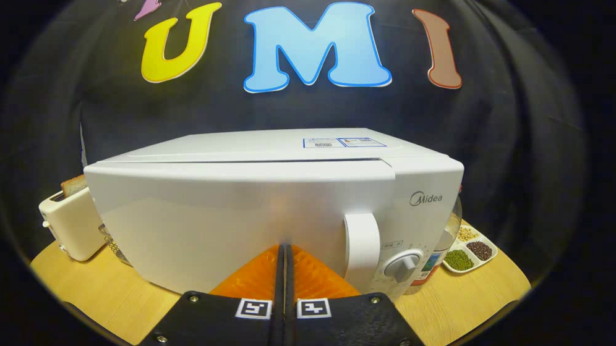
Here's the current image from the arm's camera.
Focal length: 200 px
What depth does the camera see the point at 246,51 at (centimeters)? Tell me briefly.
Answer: Looking through the camera, the point at 246,51 is about 39.8 cm away.
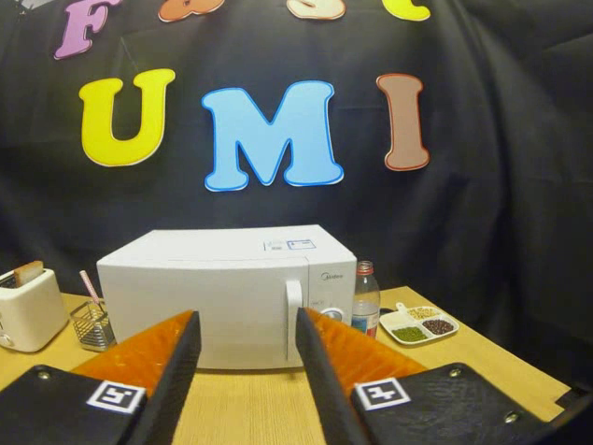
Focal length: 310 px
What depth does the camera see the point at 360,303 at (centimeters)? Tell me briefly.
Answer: Looking through the camera, the point at 360,303 is about 47.5 cm away.
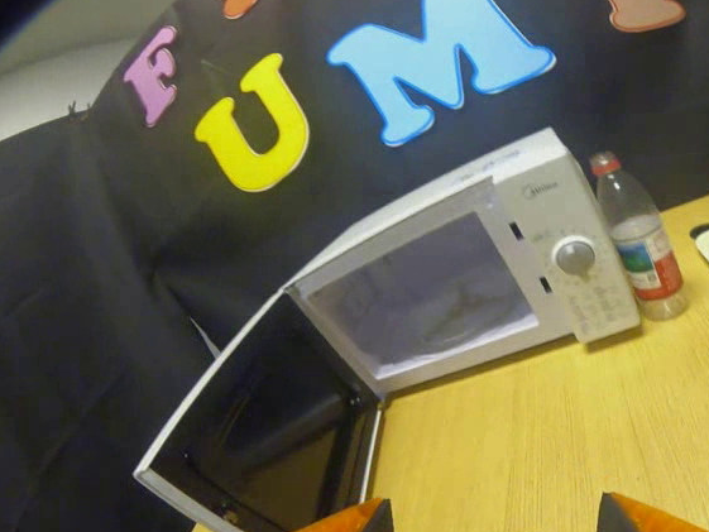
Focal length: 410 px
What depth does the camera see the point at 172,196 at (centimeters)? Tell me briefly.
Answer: Looking through the camera, the point at 172,196 is about 104.4 cm away.
